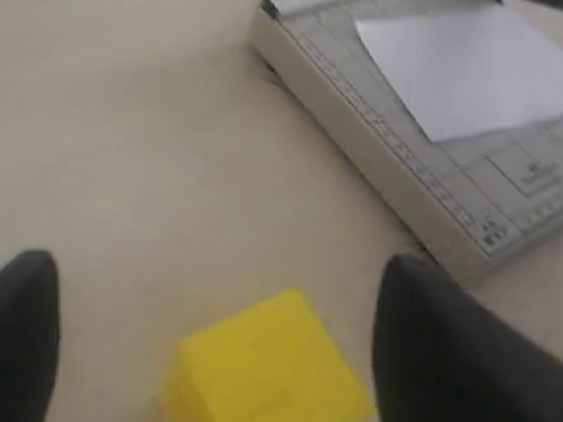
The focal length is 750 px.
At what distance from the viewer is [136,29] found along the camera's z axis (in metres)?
0.478

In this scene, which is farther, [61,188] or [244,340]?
[61,188]

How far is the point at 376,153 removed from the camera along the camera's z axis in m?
0.428

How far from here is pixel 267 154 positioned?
440 mm

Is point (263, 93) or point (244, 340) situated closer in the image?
point (244, 340)

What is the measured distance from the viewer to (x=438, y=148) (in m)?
0.434

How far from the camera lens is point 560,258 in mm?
458

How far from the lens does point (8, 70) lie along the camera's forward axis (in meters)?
0.435

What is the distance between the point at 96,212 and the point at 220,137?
0.292ft

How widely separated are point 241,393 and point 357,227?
6.00 inches

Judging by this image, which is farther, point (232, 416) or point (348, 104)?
point (348, 104)

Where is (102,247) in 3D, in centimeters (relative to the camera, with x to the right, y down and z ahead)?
(-9.1, 1.9, 38.1)

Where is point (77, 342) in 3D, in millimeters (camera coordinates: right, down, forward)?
(-95, 61, 351)

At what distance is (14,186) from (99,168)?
4.6 cm

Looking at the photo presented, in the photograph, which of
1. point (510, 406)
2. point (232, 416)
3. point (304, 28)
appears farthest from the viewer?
point (304, 28)

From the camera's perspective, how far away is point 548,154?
453 millimetres

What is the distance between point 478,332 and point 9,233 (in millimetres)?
323

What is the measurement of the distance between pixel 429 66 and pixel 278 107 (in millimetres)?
99

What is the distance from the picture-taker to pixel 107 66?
453mm

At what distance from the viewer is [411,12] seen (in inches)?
19.82

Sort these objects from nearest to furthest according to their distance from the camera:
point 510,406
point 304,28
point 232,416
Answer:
point 510,406
point 232,416
point 304,28

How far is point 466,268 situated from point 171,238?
0.515 ft

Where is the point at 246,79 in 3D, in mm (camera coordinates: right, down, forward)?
(-22, -83, 471)
